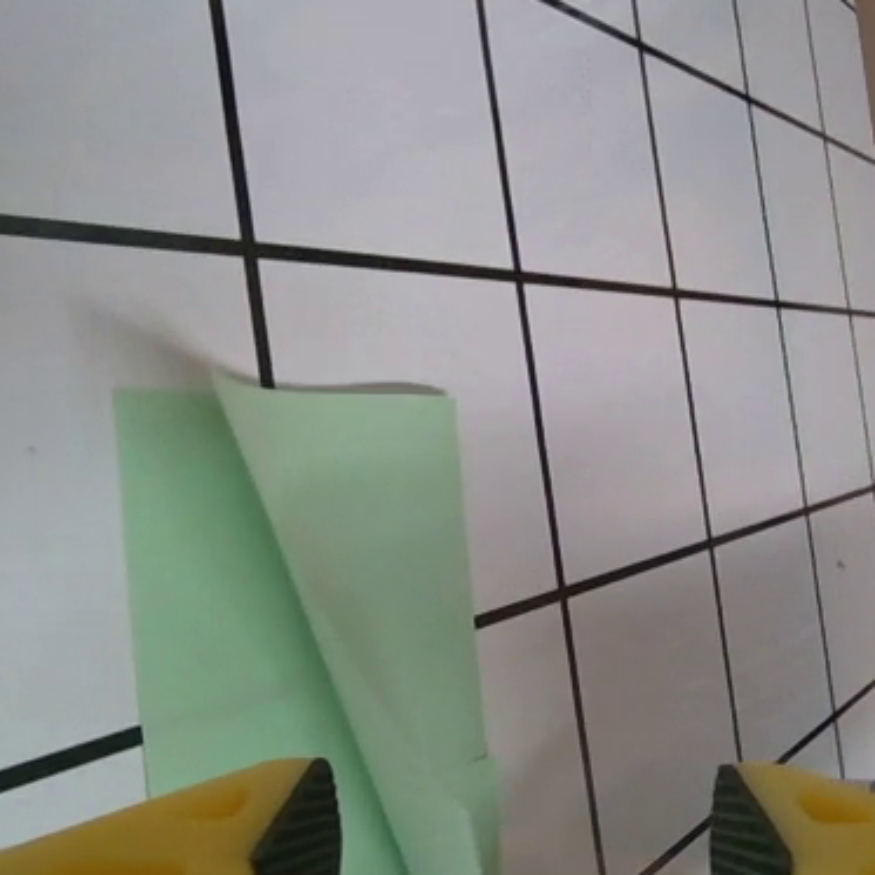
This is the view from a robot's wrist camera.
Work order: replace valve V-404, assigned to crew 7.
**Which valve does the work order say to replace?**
The work order says to replace valve V-404.

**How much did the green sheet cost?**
Can't tell from the photo.

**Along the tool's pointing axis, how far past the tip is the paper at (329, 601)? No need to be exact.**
Something like 11 cm.

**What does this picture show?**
A folded piece of light green paper or similar sheet material lies on a white tiled surface with dark grout lines, with two yellow gripper fingers at the bottom of the view.

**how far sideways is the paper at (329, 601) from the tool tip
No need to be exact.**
I'd say 5 cm to the left.

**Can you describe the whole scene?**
The view looks onto a surface of white tiles separated by dark lines. A light green sheet, partly folded over itself, lies toward the lower left. Two yellow gripper fingers with dark ridged tips reach in from the bottom corners.

